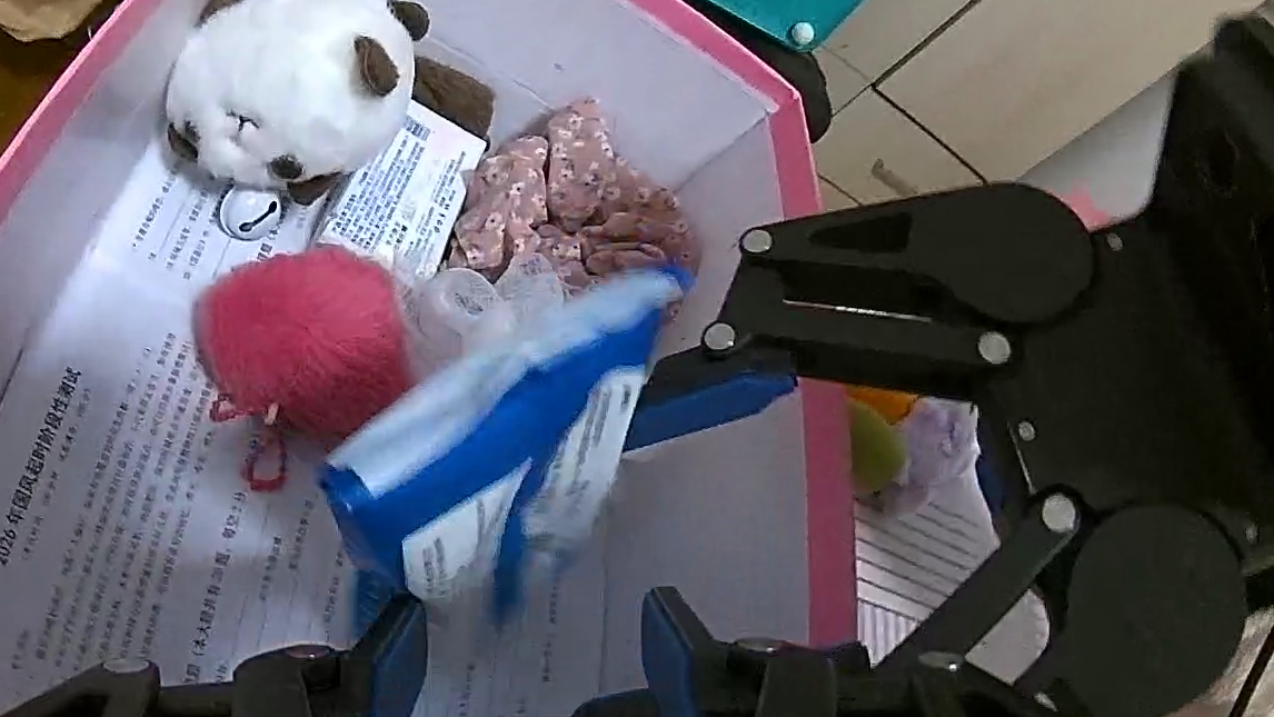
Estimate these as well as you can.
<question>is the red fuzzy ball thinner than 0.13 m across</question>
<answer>Yes</answer>
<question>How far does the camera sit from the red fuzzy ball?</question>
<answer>About 0.216 m</answer>
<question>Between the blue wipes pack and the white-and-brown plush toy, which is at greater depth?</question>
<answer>The white-and-brown plush toy</answer>
